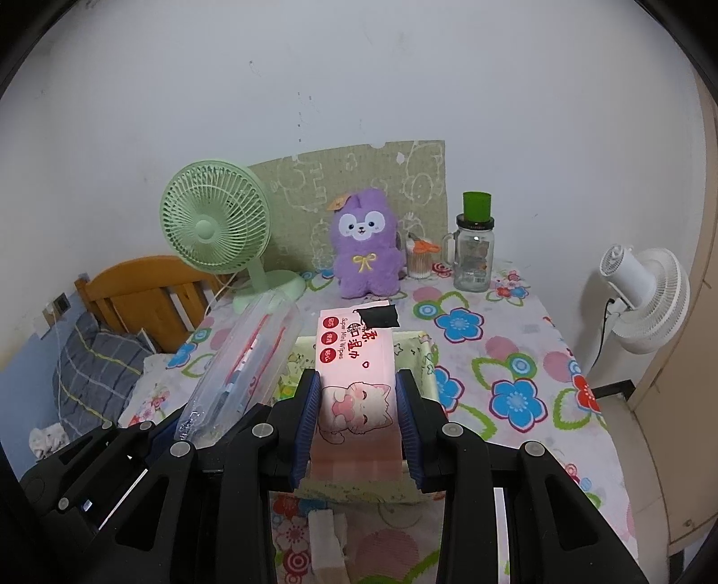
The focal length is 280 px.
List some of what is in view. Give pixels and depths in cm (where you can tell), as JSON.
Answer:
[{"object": "white fan", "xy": [641, 288]}, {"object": "green cup", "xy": [477, 206], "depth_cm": 41.9}, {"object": "table", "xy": [493, 367], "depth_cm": 34.7}, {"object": "floral tablecloth", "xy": [516, 360], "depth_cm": 34.8}]

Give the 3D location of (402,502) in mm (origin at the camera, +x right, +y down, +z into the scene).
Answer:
(43, 185, 215)

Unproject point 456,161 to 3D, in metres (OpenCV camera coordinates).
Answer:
(0.209, -0.310, 0.497)

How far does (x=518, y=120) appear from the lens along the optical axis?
16.33 inches

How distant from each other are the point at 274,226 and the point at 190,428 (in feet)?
1.95

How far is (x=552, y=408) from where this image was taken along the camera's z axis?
0.27 m

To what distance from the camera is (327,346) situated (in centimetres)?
13.6

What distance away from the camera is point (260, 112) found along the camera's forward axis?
1.538 ft

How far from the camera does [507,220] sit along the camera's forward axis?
0.55 m

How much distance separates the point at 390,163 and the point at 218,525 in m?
0.60

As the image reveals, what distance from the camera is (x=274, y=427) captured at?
7.8cm

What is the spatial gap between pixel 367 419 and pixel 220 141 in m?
0.68

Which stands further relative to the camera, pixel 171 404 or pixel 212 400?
pixel 171 404

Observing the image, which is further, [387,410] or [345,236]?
[345,236]

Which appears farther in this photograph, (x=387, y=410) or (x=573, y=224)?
(x=573, y=224)

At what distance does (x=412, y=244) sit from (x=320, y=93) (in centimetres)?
38.2

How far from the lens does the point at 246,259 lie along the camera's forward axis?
1.525ft

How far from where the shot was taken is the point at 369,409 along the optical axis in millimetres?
113
